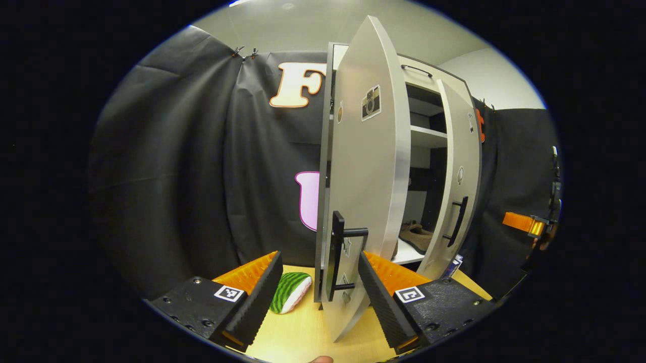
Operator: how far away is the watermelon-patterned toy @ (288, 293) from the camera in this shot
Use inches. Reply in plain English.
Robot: 17.8 inches from the camera.
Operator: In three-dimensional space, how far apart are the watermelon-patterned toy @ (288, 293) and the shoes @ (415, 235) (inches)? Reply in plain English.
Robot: roughly 20.4 inches
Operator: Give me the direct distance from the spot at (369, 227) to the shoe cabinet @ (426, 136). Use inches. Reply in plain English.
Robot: They're about 17.0 inches apart.
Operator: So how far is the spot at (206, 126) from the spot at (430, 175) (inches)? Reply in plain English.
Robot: About 38.3 inches, straight-line.
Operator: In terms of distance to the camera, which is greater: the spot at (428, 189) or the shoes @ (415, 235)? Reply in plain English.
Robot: The more distant is the spot at (428, 189).
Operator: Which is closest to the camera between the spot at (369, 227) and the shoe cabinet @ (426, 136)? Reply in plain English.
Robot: That's the spot at (369, 227).
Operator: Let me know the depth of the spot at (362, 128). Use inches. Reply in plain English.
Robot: The depth is 6.6 inches.
